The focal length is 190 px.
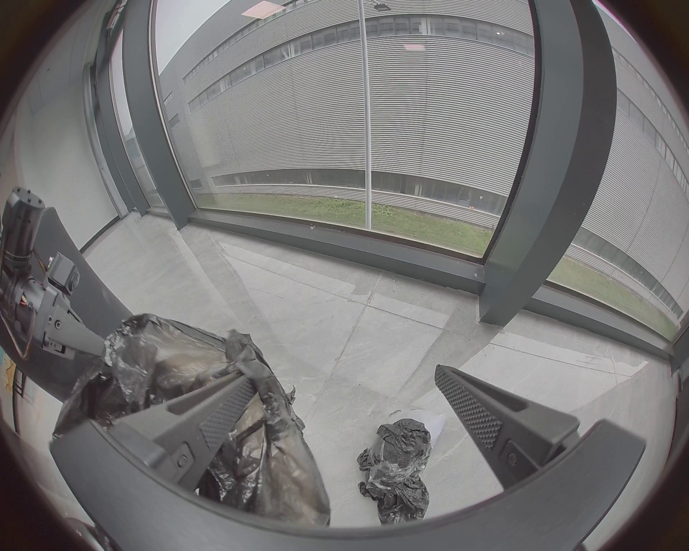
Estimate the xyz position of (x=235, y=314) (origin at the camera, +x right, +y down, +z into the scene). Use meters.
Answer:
(-0.277, 0.096, 0.427)

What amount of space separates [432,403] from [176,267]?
931mm

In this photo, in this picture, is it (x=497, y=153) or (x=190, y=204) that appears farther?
(x=190, y=204)

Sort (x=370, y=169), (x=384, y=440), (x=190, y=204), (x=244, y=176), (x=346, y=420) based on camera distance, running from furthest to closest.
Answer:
1. (x=190, y=204)
2. (x=244, y=176)
3. (x=370, y=169)
4. (x=346, y=420)
5. (x=384, y=440)

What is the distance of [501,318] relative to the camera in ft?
1.048

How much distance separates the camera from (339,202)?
526mm

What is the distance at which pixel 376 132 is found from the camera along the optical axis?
0.360 meters

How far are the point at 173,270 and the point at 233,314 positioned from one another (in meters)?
0.456

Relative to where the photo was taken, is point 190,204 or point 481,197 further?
point 190,204

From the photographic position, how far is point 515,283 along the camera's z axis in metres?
0.261

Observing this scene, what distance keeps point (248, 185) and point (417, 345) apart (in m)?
0.768

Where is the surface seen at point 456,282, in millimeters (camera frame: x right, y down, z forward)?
(274, 15, 413)

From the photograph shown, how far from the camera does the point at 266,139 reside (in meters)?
0.475

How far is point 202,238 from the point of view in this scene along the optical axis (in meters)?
0.735

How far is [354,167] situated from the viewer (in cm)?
44.1

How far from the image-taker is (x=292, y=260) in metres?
0.555

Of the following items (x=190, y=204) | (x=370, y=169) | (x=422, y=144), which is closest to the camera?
(x=422, y=144)

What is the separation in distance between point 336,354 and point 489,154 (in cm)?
51.8

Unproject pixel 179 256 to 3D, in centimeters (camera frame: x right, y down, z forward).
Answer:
(-73.0, -8.7, 65.3)

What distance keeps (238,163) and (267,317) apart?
58.5 cm

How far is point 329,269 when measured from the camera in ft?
1.701

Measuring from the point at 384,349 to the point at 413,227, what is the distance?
323mm

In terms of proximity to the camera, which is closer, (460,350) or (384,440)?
(384,440)
